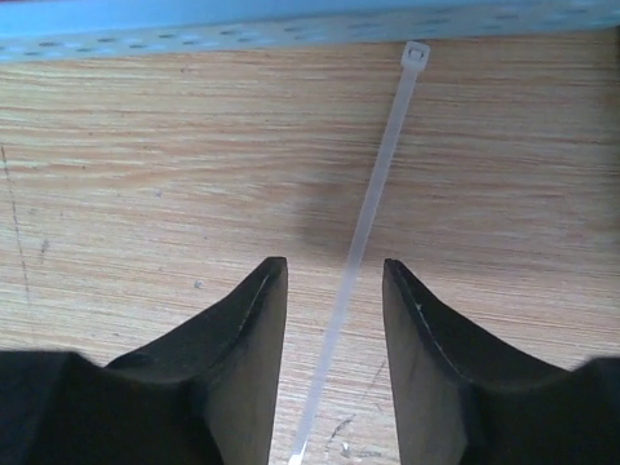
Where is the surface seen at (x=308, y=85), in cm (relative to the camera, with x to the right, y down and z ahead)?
(0.0, -4.5, 15.5)

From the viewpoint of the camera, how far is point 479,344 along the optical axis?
0.271 feet

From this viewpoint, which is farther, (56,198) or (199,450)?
(56,198)

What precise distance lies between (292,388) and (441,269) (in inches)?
2.53

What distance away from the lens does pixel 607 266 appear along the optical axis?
0.152 m

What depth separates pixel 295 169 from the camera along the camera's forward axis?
0.161 m

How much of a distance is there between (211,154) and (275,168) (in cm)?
2.1

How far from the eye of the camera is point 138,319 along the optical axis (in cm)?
17.8

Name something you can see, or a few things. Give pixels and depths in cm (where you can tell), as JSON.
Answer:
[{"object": "blue basket", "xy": [256, 20], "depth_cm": 7.6}, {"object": "zip tie", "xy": [366, 233]}]

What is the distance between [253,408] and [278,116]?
3.59 inches

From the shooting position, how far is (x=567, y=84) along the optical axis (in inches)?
5.68

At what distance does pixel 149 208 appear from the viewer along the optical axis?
170 millimetres

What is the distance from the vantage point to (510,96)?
147mm

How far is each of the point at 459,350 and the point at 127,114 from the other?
13.1 cm

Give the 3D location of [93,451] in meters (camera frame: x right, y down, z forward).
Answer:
(-0.019, 0.020, 0.048)

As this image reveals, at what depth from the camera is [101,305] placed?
17.9 cm

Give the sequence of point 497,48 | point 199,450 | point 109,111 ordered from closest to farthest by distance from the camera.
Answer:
1. point 199,450
2. point 497,48
3. point 109,111

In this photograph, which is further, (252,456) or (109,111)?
(109,111)
